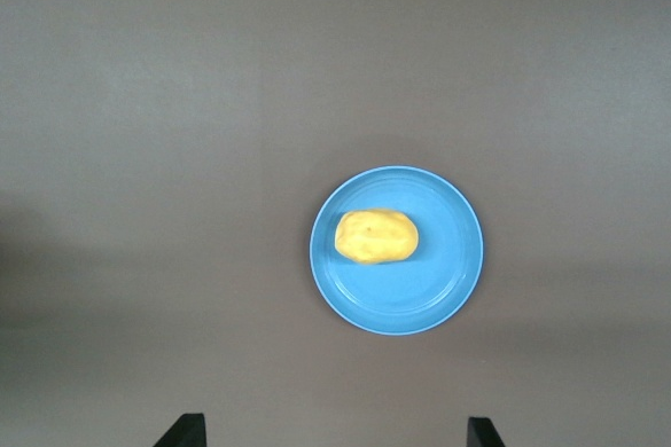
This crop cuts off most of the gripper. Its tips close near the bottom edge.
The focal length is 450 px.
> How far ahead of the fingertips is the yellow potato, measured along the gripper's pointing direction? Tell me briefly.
Roughly 31.9 cm.
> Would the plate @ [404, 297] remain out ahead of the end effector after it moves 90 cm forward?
no
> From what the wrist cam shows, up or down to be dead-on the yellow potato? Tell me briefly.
Should be up.
